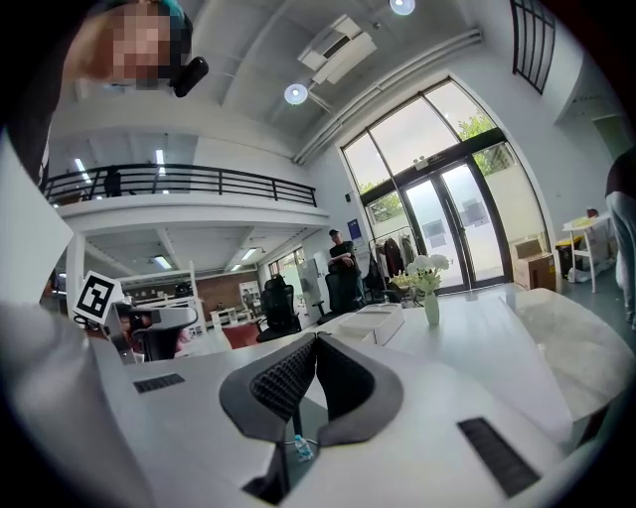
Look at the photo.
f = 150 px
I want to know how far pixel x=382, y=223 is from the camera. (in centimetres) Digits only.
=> 351
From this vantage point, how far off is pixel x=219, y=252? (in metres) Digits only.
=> 4.47
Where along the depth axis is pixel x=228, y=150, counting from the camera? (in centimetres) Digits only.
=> 304
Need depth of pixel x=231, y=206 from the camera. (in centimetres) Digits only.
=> 251
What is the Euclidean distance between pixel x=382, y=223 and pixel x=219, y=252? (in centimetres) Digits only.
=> 502
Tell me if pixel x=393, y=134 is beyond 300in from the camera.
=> Nope.
